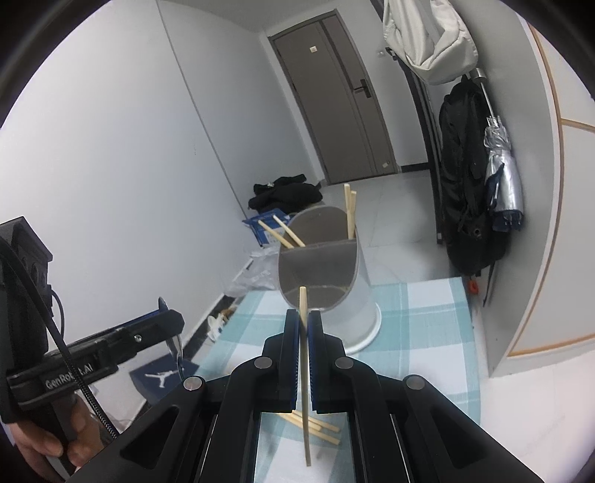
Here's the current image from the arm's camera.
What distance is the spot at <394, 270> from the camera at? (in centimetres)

101.1 cm.

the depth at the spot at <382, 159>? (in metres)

2.152 m.

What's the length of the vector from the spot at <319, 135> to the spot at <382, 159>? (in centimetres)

71.5 cm.

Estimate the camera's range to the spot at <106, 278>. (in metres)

0.652 m.

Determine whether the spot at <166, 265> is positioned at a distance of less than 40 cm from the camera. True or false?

False.

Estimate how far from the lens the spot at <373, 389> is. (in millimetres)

61 mm.

